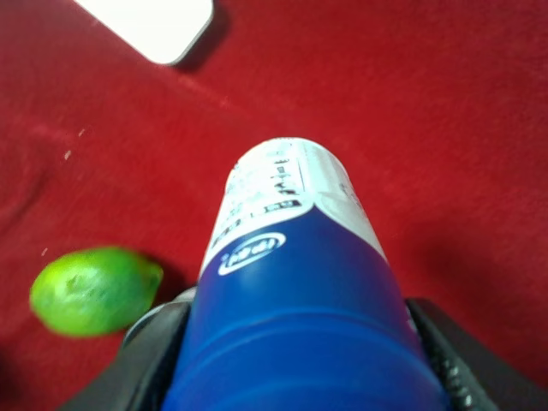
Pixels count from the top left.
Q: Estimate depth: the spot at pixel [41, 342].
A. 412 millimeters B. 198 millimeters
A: A
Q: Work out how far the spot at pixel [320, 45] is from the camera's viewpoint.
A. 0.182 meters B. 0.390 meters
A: B
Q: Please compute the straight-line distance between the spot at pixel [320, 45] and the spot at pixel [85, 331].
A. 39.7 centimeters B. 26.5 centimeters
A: B
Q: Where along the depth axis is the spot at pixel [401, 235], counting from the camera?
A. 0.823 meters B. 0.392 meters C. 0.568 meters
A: B
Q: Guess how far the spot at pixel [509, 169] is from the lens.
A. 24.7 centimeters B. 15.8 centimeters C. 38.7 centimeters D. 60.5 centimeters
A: C
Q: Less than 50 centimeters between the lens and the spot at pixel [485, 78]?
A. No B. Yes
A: B
